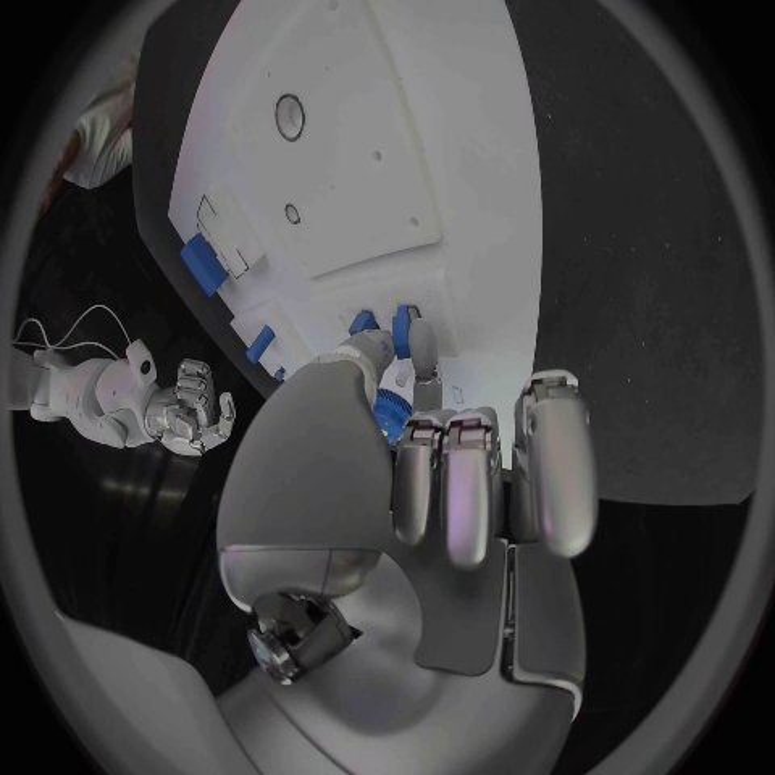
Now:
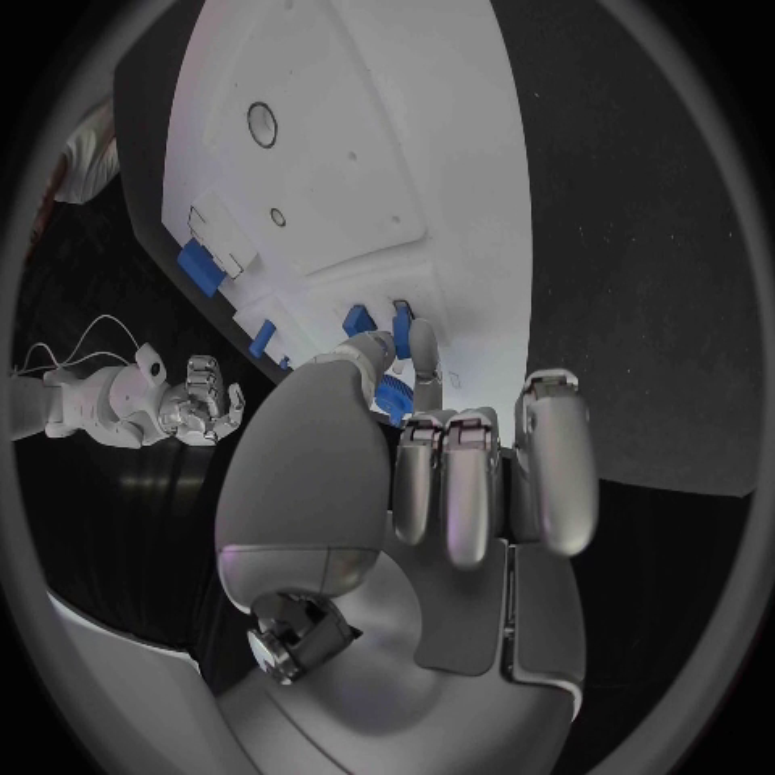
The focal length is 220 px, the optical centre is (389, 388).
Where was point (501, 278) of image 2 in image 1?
[510, 287]
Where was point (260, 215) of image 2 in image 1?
[274, 213]
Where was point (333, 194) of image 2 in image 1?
[353, 193]
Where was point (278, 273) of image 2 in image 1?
[284, 276]
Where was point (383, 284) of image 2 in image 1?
[393, 290]
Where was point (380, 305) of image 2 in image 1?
[388, 312]
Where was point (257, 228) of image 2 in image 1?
[268, 225]
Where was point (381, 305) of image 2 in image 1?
[390, 312]
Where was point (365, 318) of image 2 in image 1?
[372, 324]
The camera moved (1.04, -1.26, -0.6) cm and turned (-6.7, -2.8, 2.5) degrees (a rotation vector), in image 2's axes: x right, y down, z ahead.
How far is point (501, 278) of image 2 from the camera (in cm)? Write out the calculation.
Match in image 1: (510, 287)
Lens distortion: too large to triangulate
Depth by eye ≈ 10.2 cm
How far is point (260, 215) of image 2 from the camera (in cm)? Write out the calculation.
Match in image 1: (274, 213)
Lens distortion: too large to triangulate
Depth by eye ≈ 12.0 cm
